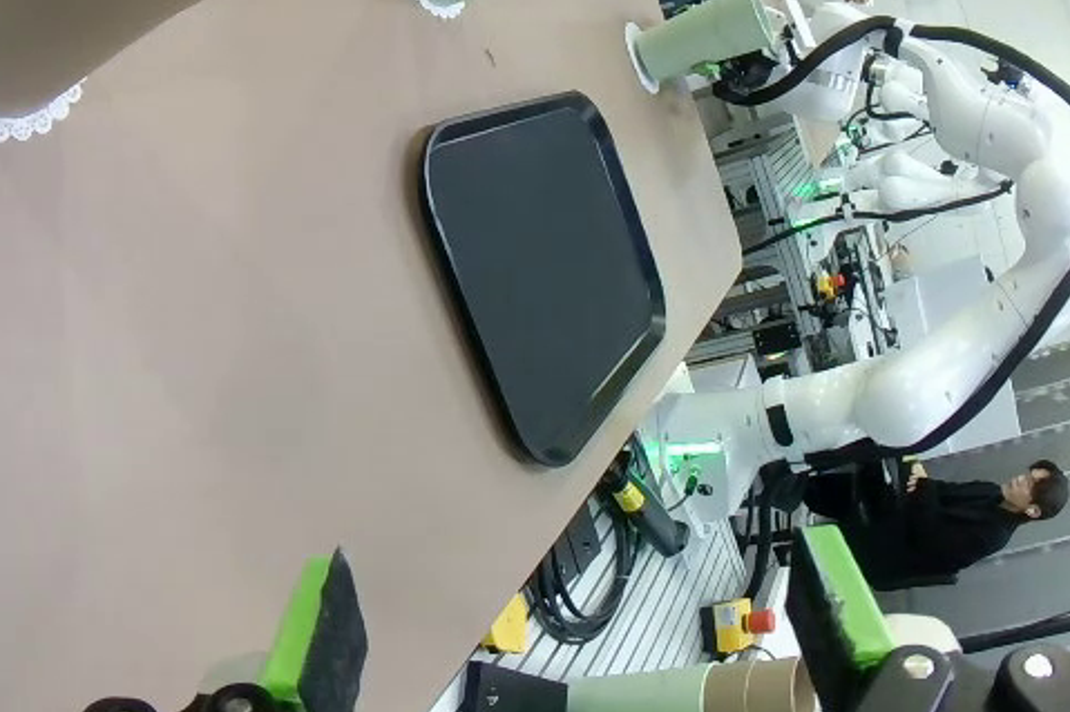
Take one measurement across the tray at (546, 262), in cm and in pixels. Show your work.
Actual span: about 26.3 cm
Edges: (493, 111), (602, 422)
Apparent span = sqrt((602 - 493)^2 + (422 - 111)^2) = 330 px
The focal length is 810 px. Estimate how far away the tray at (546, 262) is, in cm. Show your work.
Distance = focal length * actual span / apparent span = 810 * 26.3 / 330 = 64.6 cm
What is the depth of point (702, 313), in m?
0.967
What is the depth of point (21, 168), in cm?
27.5
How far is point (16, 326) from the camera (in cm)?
26.2
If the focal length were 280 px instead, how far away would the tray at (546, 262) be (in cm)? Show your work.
Distance = focal length * actual span / apparent span = 280 * 26.3 / 330 = 22.3 cm
